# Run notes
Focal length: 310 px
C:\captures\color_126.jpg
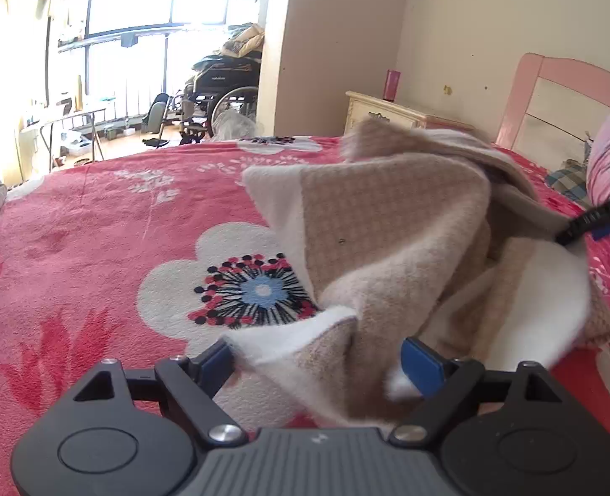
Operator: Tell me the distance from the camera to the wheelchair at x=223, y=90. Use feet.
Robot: approx. 5.9 ft
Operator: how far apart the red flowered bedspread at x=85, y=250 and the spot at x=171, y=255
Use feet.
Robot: approx. 0.4 ft
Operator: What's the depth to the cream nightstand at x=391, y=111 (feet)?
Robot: approx. 4.3 ft
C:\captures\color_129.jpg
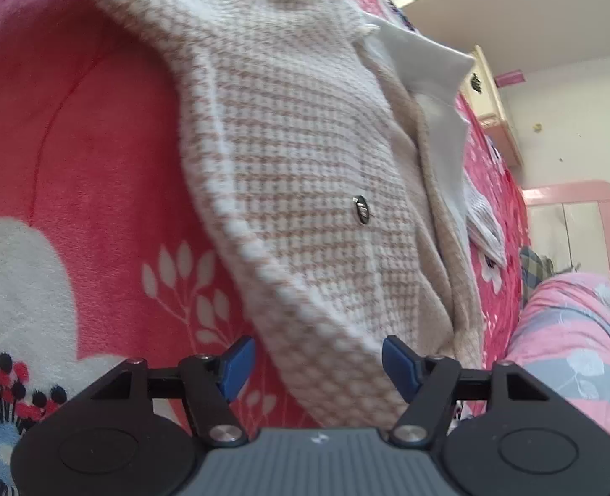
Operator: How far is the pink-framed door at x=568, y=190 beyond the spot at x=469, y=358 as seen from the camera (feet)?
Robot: approx. 2.2 ft
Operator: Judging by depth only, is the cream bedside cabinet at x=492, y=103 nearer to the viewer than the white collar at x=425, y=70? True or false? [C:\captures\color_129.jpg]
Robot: false
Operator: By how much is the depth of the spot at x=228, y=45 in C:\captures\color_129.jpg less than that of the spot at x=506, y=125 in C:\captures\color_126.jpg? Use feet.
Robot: 3.0 ft
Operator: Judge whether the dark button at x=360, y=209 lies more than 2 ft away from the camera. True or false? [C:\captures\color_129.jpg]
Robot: false
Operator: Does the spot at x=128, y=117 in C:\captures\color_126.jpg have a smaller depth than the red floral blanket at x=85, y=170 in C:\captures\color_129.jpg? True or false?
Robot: false
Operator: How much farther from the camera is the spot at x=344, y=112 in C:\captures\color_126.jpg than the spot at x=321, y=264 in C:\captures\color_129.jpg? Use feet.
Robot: 4.8 ft
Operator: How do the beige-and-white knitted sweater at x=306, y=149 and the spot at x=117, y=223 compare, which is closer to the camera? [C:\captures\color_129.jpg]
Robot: the spot at x=117, y=223
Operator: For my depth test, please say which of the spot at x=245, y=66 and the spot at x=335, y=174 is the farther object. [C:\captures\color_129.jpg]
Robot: the spot at x=335, y=174
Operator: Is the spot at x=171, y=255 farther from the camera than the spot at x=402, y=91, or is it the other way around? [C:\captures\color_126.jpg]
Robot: the spot at x=402, y=91
